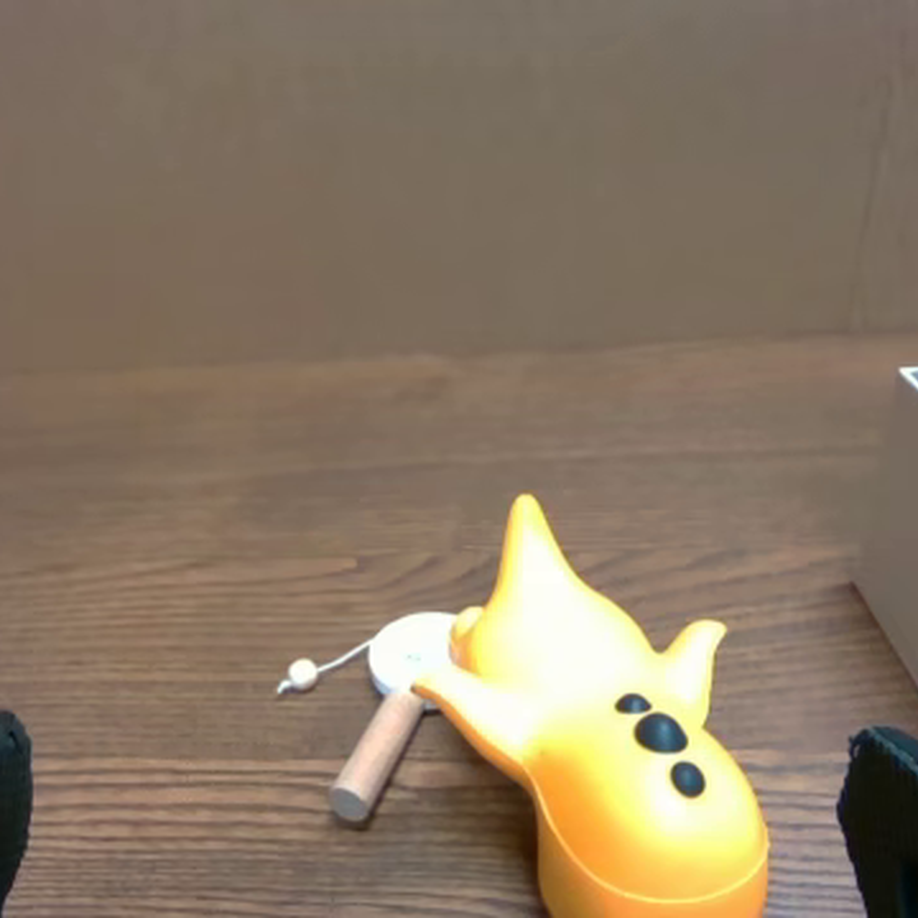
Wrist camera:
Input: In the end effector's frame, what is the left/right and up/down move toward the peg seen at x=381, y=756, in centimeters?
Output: 2.1 cm left / 14.5 cm down
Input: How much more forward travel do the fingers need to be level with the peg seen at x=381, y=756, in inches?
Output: ~5.6 in
